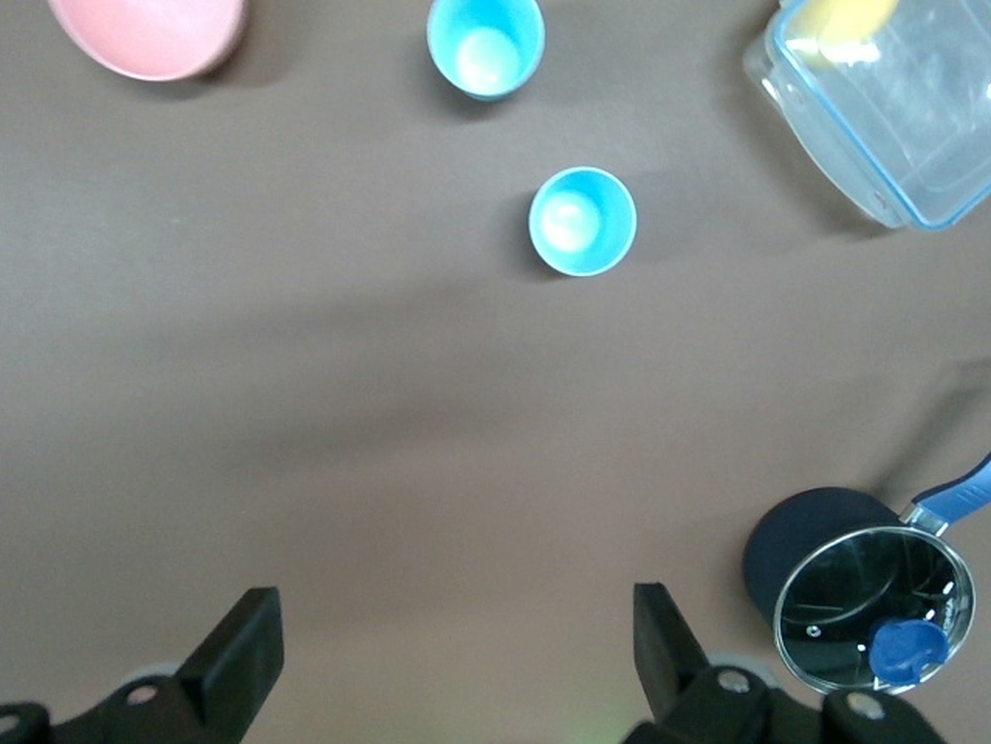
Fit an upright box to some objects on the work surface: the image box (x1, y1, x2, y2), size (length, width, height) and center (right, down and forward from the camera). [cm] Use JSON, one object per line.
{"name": "light blue cup", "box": [530, 167, 636, 277], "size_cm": [8.2, 7.6, 5.2], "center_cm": [6.8, -12.0, 48.4]}

